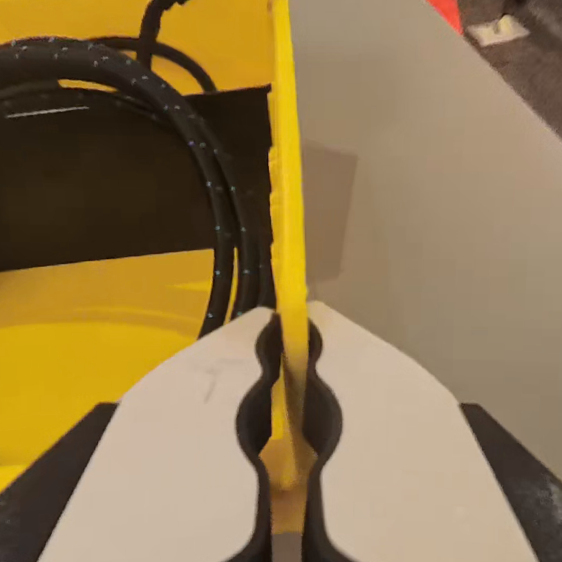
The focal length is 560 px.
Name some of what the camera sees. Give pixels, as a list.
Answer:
- cables (77,65)

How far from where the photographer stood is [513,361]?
0.724 feet

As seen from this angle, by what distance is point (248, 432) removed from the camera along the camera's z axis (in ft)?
0.300

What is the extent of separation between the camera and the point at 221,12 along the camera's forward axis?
32.5cm

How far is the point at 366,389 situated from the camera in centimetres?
9.6

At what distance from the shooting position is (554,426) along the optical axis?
0.199 meters
